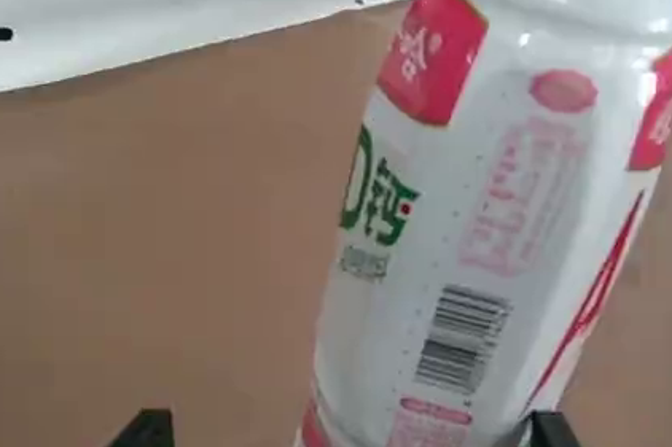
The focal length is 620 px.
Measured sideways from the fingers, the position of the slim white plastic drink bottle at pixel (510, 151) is 30 mm to the right.
